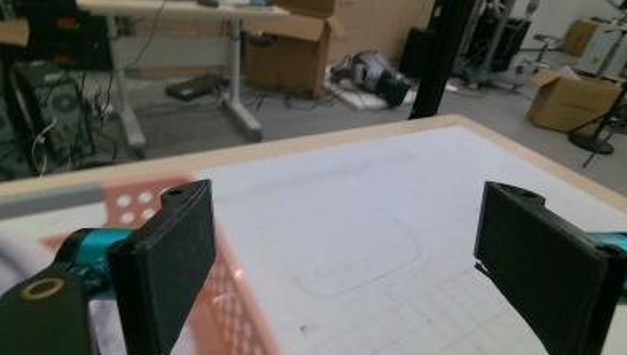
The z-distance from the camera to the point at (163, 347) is 3 inches.
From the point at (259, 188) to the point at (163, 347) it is 14 inches.
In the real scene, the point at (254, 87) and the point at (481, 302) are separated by 94 inches, point to point.
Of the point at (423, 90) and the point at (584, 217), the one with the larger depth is the point at (423, 90).
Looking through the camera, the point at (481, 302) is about 12 inches away.
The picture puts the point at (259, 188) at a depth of 16 inches.
